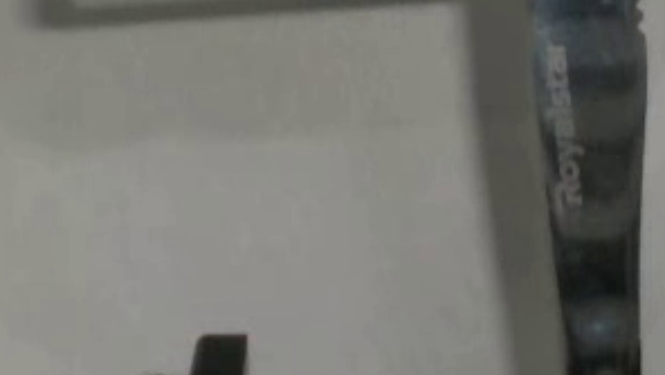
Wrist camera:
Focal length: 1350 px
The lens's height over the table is 21.5cm.
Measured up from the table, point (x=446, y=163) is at 0.0cm.
